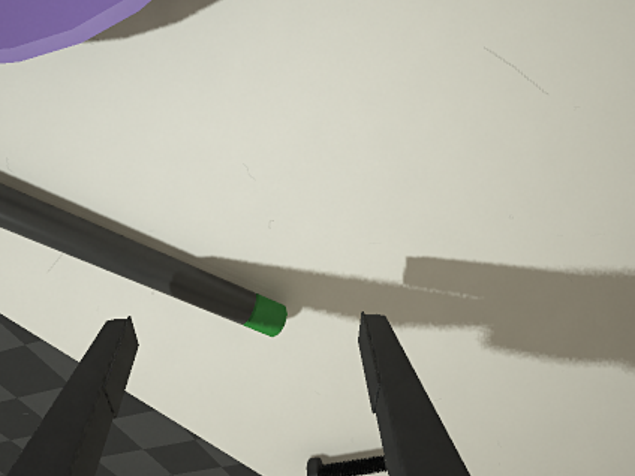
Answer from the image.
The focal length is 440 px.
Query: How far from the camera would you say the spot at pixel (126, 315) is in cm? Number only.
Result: 18
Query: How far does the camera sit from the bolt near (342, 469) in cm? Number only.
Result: 25
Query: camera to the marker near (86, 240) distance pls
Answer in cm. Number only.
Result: 14
